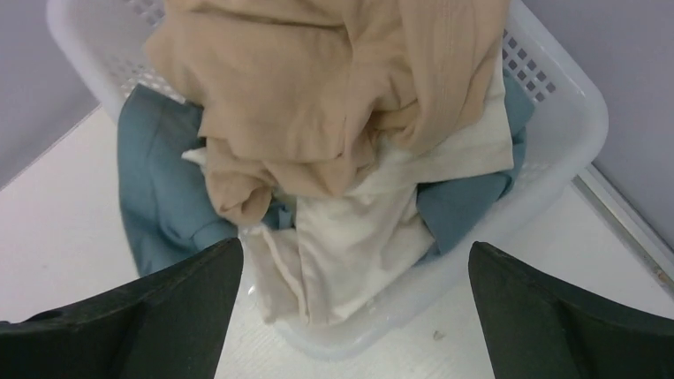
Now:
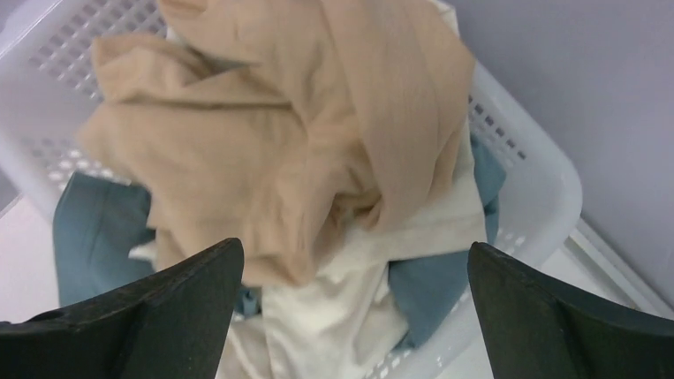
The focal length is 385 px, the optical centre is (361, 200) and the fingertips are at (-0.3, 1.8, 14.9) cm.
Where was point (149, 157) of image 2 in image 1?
[209, 61]
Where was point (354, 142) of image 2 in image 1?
[396, 56]
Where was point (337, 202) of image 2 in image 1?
[375, 120]
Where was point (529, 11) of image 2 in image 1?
out of view
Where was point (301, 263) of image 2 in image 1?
[337, 172]
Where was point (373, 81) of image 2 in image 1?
out of view
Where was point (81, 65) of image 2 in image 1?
out of view
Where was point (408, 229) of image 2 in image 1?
[438, 155]
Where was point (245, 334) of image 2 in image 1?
[280, 241]
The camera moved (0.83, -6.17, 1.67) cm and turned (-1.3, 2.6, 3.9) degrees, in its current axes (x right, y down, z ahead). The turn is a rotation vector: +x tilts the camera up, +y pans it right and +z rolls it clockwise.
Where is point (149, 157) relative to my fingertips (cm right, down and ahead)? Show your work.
Match in image 1: (209, 61)
Lens distortion: small
With the camera's turn undone = (209, 61) rotated by (1.3, -2.6, -3.9) degrees = (177, 60)
Parallax in y = 60 - 157 = -97 px
Pixels from centre = 60 - 200 = -140 px
Depth = (focal length * move down - pixels from centre * move ahead) / parallax = (385 * (-6.17) - (-140) * 1.67) / (-97) = (-2375.45 - (-233.8)) / (-97) = -2141.65 / (-97) = 22.1 cm
Right of the camera: about -12.3 cm
Down from the camera: about -2.5 cm
From the fingertips = (right, down, depth) - fingertips = (-12.3, -2.5, 22.1) - (-0.3, 1.8, 14.9) = (-12.0, -4.3, 7.2) cm
Would the fingertips close on that exact spot? no
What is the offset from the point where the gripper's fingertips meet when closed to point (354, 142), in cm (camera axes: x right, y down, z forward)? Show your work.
Match in image 1: (396, 56)
Lens distortion: small
With the camera's turn undone = (396, 56) rotated by (1.3, -2.6, -3.9) degrees = (368, 45)
Parallax in y = 45 - 142 = -97 px
Pixels from centre = 45 - 200 = -155 px
Depth = (focal length * move down - pixels from centre * move ahead) / parallax = (385 * (-6.17) - (-155) * 1.67) / (-97) = (-2375.45 - (-258.85)) / (-97) = -2116.6 / (-97) = 21.8 cm
Right of the camera = (x - centre x) * depth / focal length = (354 - 361) * 21.8 / 385 = -0.4 cm
Down from the camera = (y - centre y) * depth / focal length = (142 - 200) * 21.8 / 385 = -3.3 cm
From the fingertips = (right, down, depth) - fingertips = (-0.4, -3.3, 21.8) - (-0.3, 1.8, 14.9) = (-0.1, -5.1, 6.9) cm
Would the fingertips close on that exact spot? no
